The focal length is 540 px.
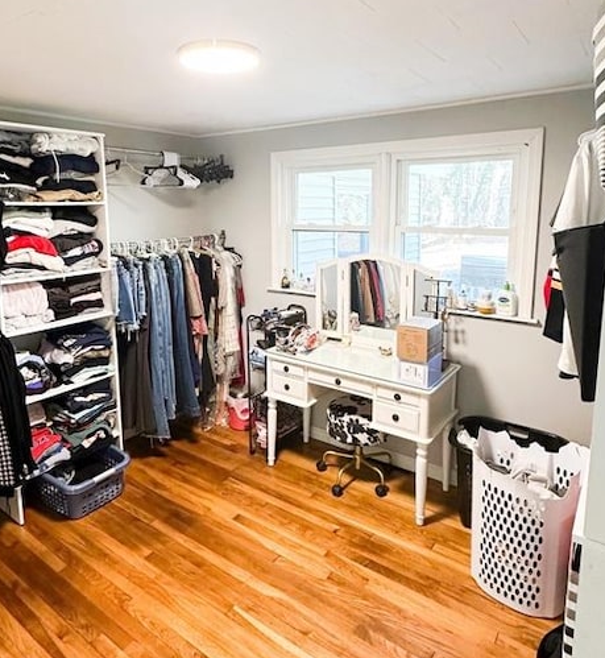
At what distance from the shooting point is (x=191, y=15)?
160 centimetres

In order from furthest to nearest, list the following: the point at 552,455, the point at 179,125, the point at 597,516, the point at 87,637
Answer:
the point at 179,125 → the point at 552,455 → the point at 87,637 → the point at 597,516

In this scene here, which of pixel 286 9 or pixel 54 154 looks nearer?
pixel 286 9

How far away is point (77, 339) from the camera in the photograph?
3147 millimetres

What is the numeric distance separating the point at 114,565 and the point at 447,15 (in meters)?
2.61

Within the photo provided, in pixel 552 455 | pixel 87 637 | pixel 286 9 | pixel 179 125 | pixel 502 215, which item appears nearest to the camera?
pixel 286 9

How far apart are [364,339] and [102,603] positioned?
2074 millimetres

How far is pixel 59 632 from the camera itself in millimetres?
2125

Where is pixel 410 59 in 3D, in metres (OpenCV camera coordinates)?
(0.40, -0.99, 2.14)

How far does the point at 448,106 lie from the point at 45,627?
10.5 feet

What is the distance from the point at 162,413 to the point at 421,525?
179 centimetres

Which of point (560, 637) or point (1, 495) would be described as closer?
point (560, 637)

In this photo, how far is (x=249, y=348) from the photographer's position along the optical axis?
396cm

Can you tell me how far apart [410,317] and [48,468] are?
225cm

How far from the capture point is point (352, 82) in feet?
8.20

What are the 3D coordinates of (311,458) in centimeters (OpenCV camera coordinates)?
(6, 90, 369)

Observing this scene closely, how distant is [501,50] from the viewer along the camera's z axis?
205cm

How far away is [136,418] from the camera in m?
3.57

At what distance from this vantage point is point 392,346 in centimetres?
336

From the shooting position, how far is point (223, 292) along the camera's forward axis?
401 centimetres

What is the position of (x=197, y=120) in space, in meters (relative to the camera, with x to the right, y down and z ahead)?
(-0.66, -1.28, 3.52)

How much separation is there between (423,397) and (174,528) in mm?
1515
